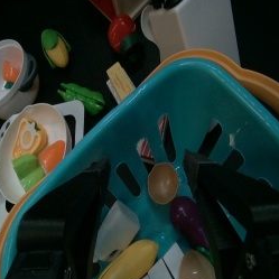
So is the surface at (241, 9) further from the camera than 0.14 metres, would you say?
Yes
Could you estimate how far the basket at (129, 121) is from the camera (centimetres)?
17.8 centimetres.
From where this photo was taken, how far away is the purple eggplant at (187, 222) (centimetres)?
Roughly 20.9 centimetres.
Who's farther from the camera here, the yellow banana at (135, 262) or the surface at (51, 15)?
The surface at (51, 15) is deeper.
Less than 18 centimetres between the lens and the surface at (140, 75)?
No
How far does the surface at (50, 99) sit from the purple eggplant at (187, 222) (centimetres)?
They're about 31.4 centimetres apart.
